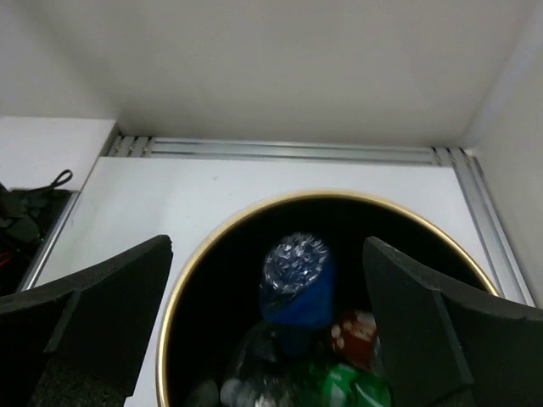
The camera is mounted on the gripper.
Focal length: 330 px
Looking at this photo, what's the depth of the point at (277, 58)? Round it.
The z-distance from the camera to the point at (277, 58) is 22 inches.
Length of the straight line joining the point at (459, 135) and the point at (277, 58)? Round it.
A string stretched from the point at (459, 135) to the point at (277, 58) would measure 15 inches.
Distance from the point at (422, 24) to the point at (107, 238)? Round it.
From the point at (107, 238) to the point at (422, 24) it is 24 inches.
depth of the point at (459, 135)
Round it.
The point at (459, 135) appears at a camera distance of 26 inches.
How far does the point at (107, 238) lie from the point of view of this shot? Round it.
The depth at the point at (107, 238) is 21 inches.
Is the point at (361, 108) more remote from the camera than the point at (422, 24)? Reply YES or NO.
YES
please estimate depth for the point at (207, 181)
Round it.
The camera is separated from the point at (207, 181) by 24 inches.
